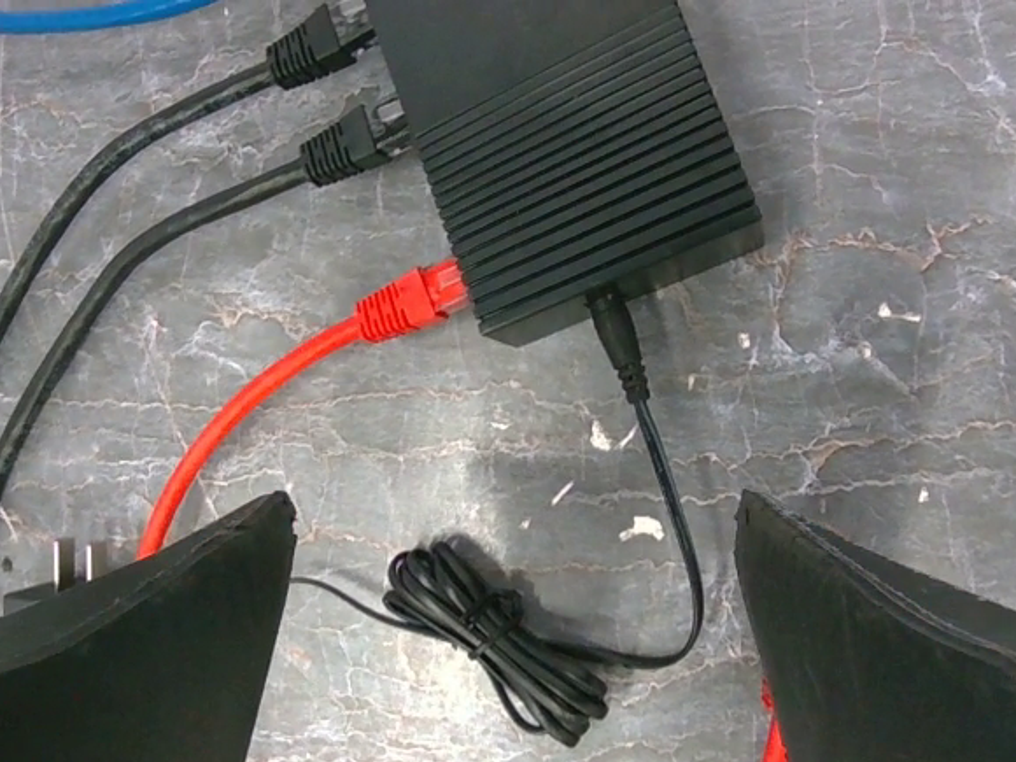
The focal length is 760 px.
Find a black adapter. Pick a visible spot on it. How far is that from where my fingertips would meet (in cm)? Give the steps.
Where the fingertips would meet: pixel (512, 510), depth ≈ 14.9 cm
Black adapter: pixel (561, 105), depth ≈ 16.5 cm
Ahead = object depth − fingertip depth = 16.5 − 14.9 = 1.6 cm
Right of the fingertips ≈ 1.1 cm
Down from the fingertips ≈ -8.6 cm
Straight-line distance = √(ahead² + right² + down²) = √(1.6² + 1.1² + (-8.6)²) = 8.8 cm
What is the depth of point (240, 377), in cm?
22.4
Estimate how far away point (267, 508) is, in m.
0.136
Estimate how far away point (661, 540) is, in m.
0.188
